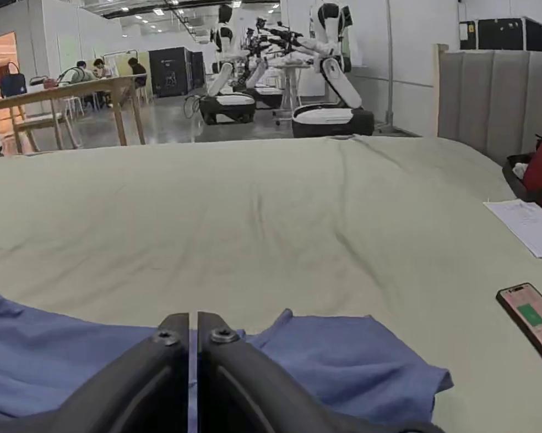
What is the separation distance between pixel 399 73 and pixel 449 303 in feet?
10.74

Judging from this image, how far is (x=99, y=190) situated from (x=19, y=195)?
0.25m

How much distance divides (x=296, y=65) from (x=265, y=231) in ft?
12.09

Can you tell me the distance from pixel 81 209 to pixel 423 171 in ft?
2.82

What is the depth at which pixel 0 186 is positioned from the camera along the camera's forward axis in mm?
710

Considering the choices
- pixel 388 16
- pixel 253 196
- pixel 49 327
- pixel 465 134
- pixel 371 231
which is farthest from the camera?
pixel 388 16

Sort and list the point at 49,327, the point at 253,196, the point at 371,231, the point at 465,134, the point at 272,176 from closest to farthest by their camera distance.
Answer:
1. the point at 49,327
2. the point at 371,231
3. the point at 253,196
4. the point at 272,176
5. the point at 465,134

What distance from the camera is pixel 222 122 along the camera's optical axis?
3854mm

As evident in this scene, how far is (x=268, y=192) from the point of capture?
676 mm

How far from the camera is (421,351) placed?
302 millimetres

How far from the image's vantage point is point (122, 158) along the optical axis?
37.61 inches

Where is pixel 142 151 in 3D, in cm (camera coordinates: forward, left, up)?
(103.2, 45.3, 23.4)

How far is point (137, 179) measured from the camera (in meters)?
0.76

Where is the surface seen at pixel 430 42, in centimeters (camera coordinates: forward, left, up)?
(242.8, -158.2, 151.8)

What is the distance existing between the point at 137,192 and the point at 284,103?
4.45 m

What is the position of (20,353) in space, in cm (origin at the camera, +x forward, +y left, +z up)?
(23.5, 24.9, -15.6)

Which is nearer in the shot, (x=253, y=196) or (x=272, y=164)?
(x=253, y=196)

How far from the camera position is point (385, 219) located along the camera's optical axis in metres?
0.57

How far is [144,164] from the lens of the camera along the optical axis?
88.3cm

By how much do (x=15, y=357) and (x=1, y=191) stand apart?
0.72m

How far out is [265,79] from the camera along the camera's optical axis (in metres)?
4.89

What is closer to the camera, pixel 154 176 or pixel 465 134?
pixel 154 176

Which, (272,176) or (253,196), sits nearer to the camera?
(253,196)
